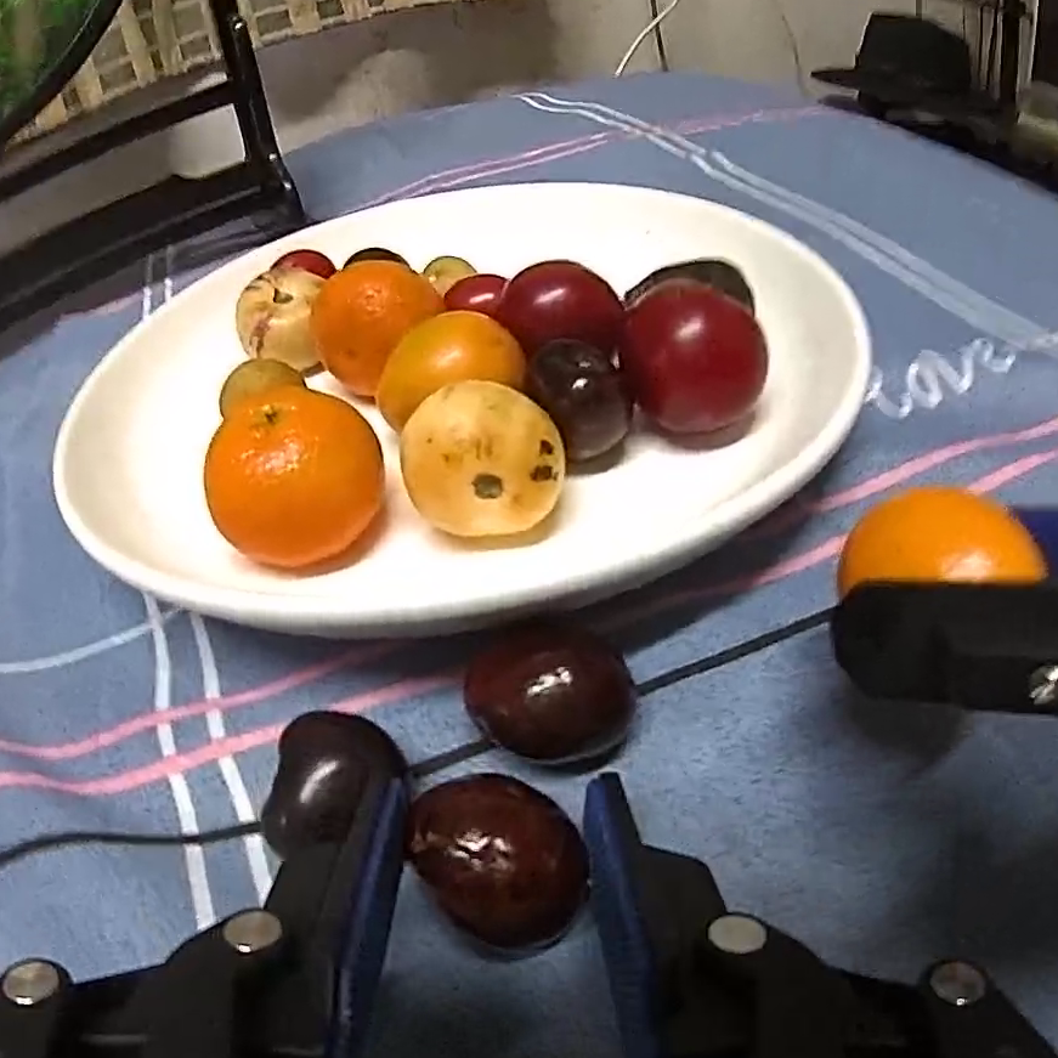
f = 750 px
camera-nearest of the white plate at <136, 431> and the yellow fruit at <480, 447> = yellow fruit
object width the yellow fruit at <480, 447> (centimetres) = 3.7
